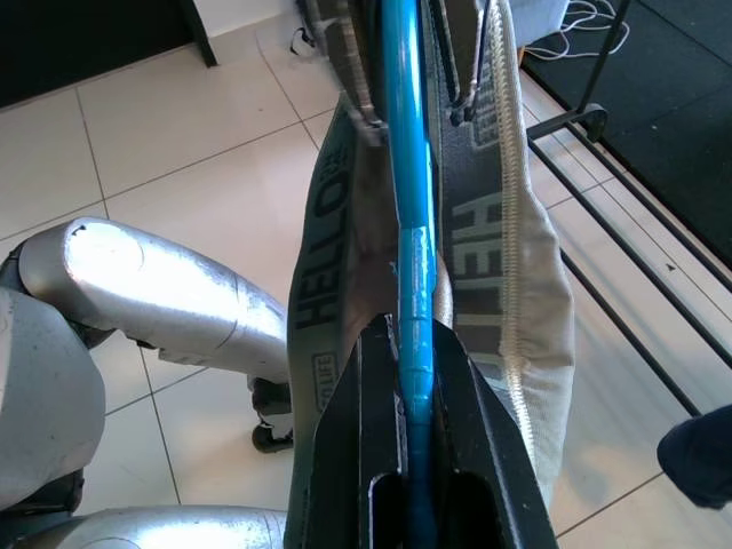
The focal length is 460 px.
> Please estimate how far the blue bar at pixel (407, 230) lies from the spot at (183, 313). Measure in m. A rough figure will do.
Just about 0.34 metres.
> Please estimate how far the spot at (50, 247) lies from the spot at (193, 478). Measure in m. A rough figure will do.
Just about 0.66 metres.
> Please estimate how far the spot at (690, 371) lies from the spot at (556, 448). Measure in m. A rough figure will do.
Just about 0.91 metres.
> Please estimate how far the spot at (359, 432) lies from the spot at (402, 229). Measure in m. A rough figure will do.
Just about 0.04 metres.
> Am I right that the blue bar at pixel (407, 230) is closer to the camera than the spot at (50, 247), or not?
Yep
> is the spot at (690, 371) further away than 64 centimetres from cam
Yep
